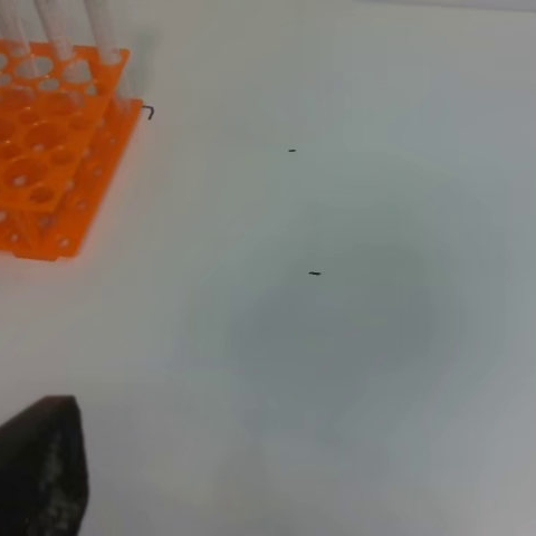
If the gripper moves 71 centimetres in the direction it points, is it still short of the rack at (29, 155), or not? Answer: No.
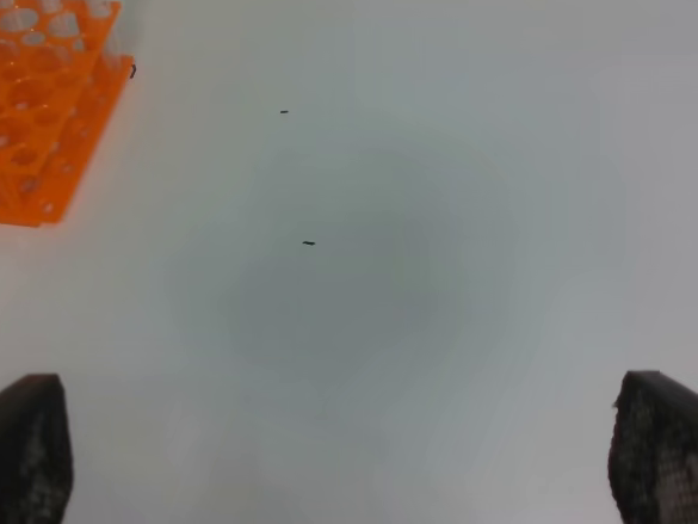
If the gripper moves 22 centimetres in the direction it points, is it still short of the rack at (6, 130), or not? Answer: Yes.
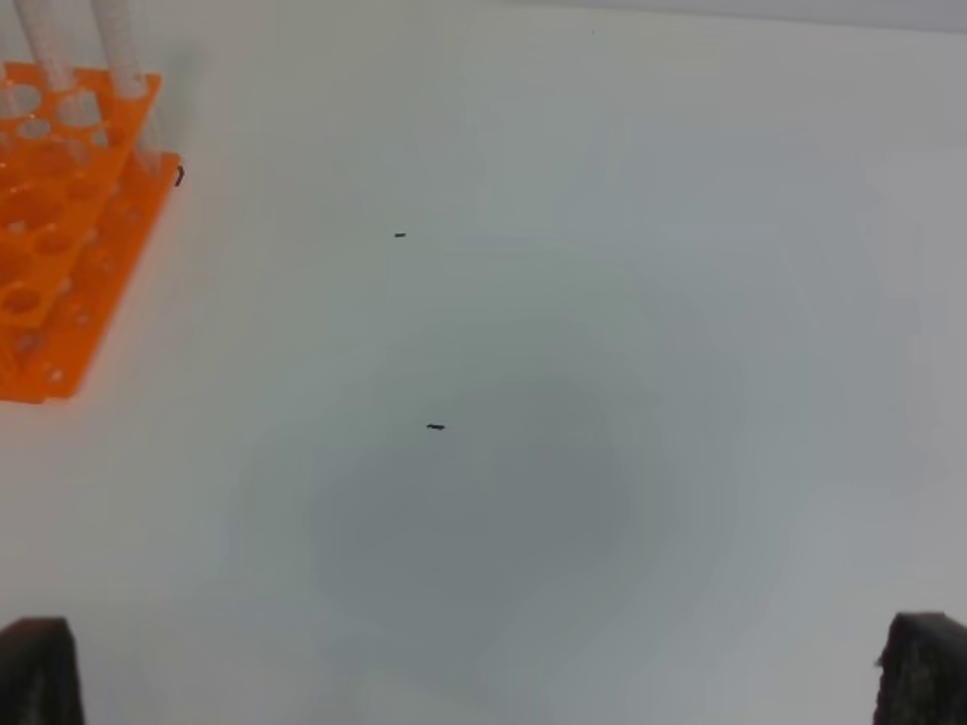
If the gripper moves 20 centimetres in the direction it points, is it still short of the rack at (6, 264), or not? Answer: Yes.
